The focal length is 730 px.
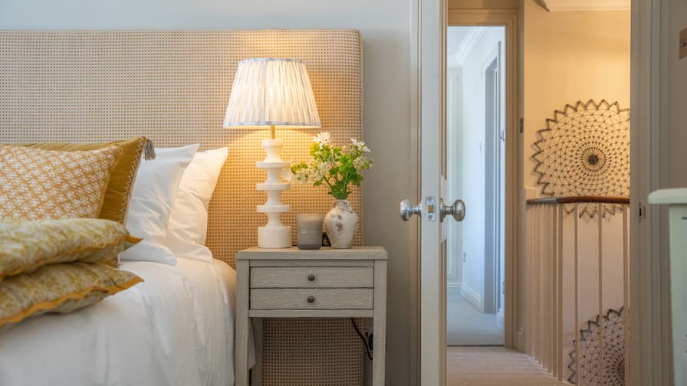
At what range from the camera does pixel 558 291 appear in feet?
12.9

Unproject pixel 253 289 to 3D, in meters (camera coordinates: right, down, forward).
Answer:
(-0.29, 0.31, 2.33)

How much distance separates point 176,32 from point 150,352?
4.68 ft

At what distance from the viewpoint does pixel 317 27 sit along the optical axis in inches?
110

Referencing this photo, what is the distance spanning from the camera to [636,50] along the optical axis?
2.83 m

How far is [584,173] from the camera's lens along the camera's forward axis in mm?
4500

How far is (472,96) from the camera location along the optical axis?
6648 mm

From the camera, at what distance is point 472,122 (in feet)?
21.7

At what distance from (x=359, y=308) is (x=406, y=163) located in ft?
2.25

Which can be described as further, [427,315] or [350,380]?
[350,380]

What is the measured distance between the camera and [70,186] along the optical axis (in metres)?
1.87

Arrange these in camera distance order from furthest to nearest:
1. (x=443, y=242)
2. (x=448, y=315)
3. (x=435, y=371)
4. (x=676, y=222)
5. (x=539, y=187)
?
1. (x=448, y=315)
2. (x=539, y=187)
3. (x=443, y=242)
4. (x=435, y=371)
5. (x=676, y=222)

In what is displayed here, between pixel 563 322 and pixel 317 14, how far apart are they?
2585 millimetres

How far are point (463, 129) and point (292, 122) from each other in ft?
15.9

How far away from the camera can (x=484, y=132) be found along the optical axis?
5.92 meters

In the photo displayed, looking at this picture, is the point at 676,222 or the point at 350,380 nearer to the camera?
the point at 676,222

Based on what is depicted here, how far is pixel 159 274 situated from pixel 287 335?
31.9 inches

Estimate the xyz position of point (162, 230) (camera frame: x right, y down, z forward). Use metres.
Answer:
(-0.57, 0.12, 2.32)

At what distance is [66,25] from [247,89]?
87 centimetres

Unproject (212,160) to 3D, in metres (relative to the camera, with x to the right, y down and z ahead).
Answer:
(-0.47, -0.12, 2.61)

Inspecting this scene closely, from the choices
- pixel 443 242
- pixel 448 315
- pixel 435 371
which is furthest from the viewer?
pixel 448 315

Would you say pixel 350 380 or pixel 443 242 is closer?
pixel 443 242

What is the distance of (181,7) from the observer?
2803 mm
